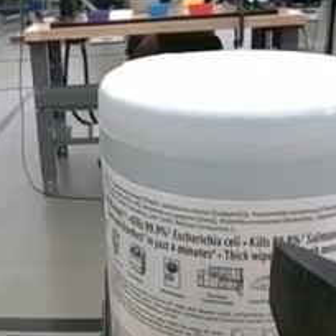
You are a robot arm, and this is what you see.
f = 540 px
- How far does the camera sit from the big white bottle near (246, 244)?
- Maybe 17.8 centimeters.
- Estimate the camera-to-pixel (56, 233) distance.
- I'd say 217.5 centimeters.
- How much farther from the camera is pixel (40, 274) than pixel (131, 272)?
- Depth difference is 171.0 centimeters.
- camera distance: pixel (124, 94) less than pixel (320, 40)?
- Yes.
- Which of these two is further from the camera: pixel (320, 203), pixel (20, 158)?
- Pixel (20, 158) lies farther out.
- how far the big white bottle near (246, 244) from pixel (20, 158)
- Estimated: 289.5 centimeters.
